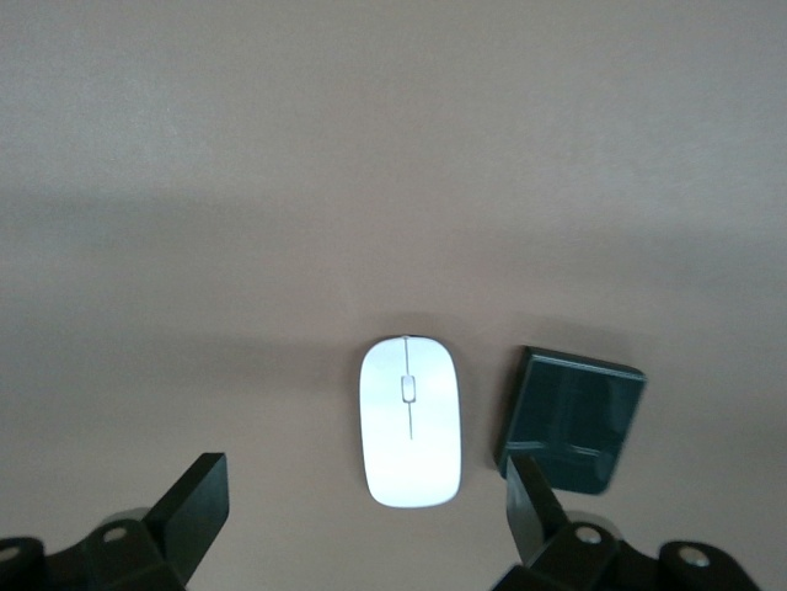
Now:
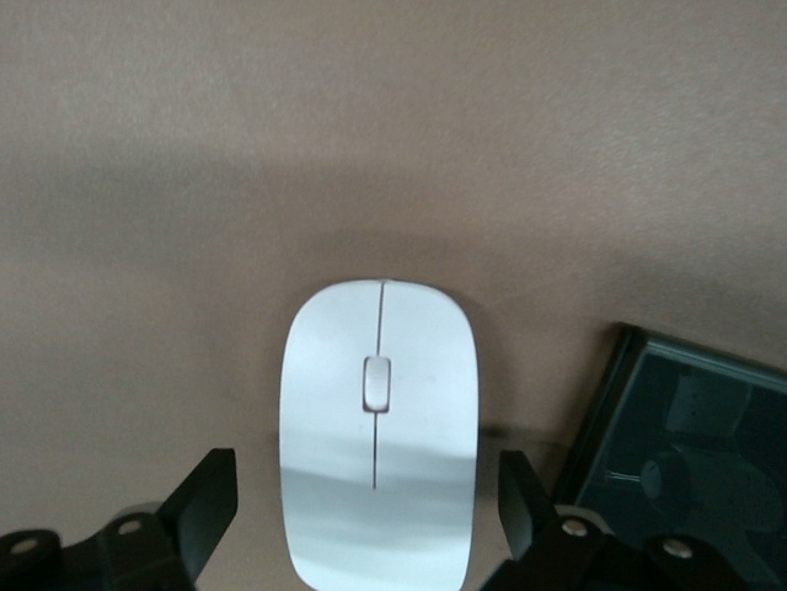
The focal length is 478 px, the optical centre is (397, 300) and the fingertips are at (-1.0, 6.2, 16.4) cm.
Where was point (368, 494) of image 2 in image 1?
[408, 442]
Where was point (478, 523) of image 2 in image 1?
[462, 461]
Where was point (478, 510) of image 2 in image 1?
[462, 453]
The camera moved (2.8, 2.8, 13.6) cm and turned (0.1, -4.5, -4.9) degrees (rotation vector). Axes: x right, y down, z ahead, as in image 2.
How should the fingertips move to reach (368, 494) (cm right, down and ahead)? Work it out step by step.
Same point in image 1: (408, 442)
Lens distortion: small
With the camera's turn undone = (408, 442) rotated by (-0.1, 4.5, 4.9) degrees = (433, 445)
Shift in x = 433 - 368 = 65 px
Pixels from centre = 433 - 397 = 36 px
Depth = (focal length * move right - pixels from centre * move ahead) / shift = (478 * 2.8 - 36 * 13.6) / 65 = (1338.4 - 489.6) / 65 = 848.8 / 65 = 13.1 cm
Right of the camera = (x - centre x) * depth / focal length = (368 - 397) * 13.1 / 478 = -0.8 cm
Down from the camera = (y - centre y) * depth / focal length = (494 - 300) * 13.1 / 478 = 5.3 cm
Offset = (right, down, depth) - fingertips = (-0.8, 5.3, 13.1) - (-1.0, 6.2, 16.4) = (0.2, -0.9, -3.3) cm
Is that point where the fingertips would close? maybe
